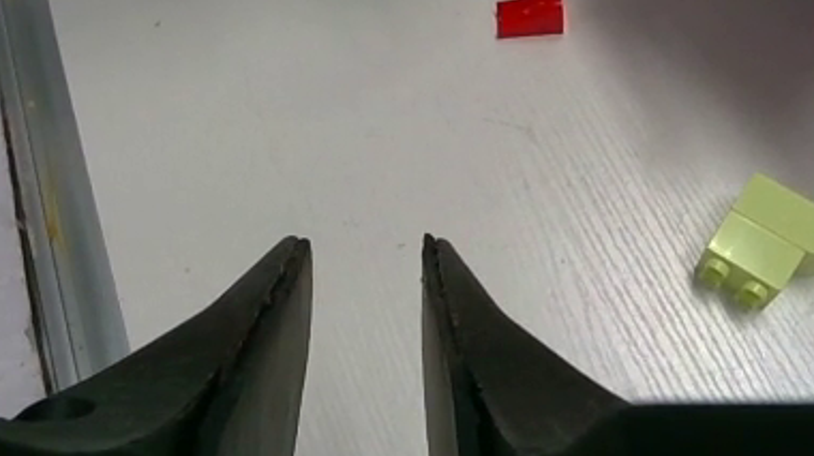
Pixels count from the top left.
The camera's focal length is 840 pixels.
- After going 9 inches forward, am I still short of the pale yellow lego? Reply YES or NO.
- NO
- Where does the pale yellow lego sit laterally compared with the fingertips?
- 5.8 inches right to line up with the pale yellow lego.
